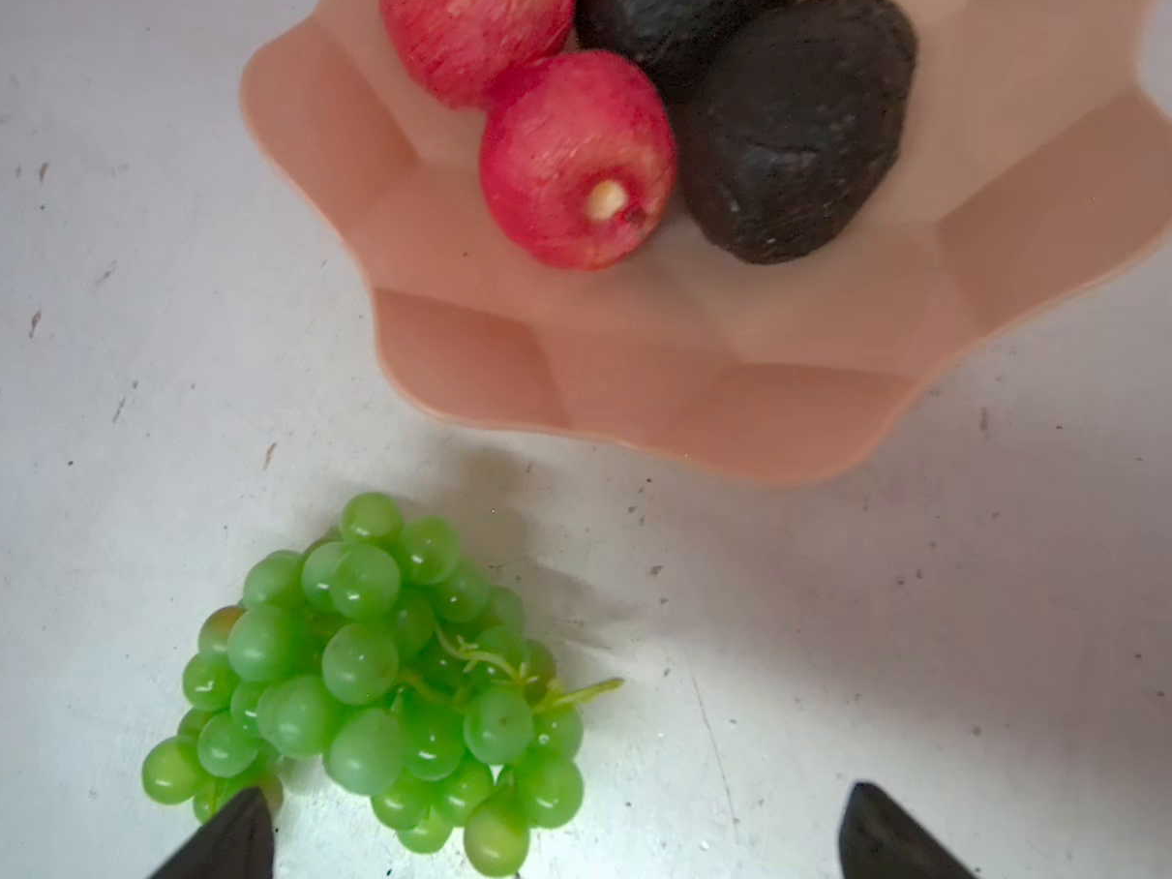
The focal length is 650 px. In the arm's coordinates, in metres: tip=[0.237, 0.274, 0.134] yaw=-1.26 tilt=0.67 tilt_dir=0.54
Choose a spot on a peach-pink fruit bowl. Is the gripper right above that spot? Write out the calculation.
Peach-pink fruit bowl: at (659, 364)
Going straight down, the gripper lands at: (605, 683)
Gap right in the picture ~ 0.021 m
Gap up in the picture ~ 0.091 m
Picture right, in the arm's axes = (cos(yaw), sin(yaw)) = (cos(-1.26), sin(-1.26)) = (0.306, -0.952)
Picture up, in the arm's axes = (-sin(yaw), cos(yaw)) = (0.952, 0.306)
Move = gap right * picture right + gap up * picture up = 0.021 * (0.306, -0.952) + 0.091 * (0.952, 0.306) = (0.093, 0.008) m
Goal = tip + move = (0.237, 0.274) + (0.093, 0.008) = (0.330, 0.282) m
Distance to move = sqrt(0.093**2 + 0.008**2) = 0.093 m
Lined up (within 0.02 m)? 0.093 >= 0.02, so no
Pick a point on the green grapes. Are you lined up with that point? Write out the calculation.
Green grapes: at (369, 677)
Going straight down, the gripper lands at: (605, 683)
Gap right in the picture ~ -0.051 m
Gap up in the picture ~ 0.010 m
Picture right, in the arm's axes = (cos(yaw), sin(yaw)) = (cos(-1.26), sin(-1.26)) = (0.306, -0.952)
Picture up, in the arm's axes = (-sin(yaw), cos(yaw)) = (0.952, 0.306)
Move = gap right * picture right + gap up * picture up = -0.051 * (0.306, -0.952) + 0.010 * (0.952, 0.306) = (-0.006, 0.052) m
Goal = tip + move = (0.237, 0.274) + (-0.006, 0.052) = (0.231, 0.326) m
Distance to move = sqrt((-0.006)**2 + 0.052**2) = 0.052 m
Lined up (within 0.02 m)? 0.052 >= 0.02, so no
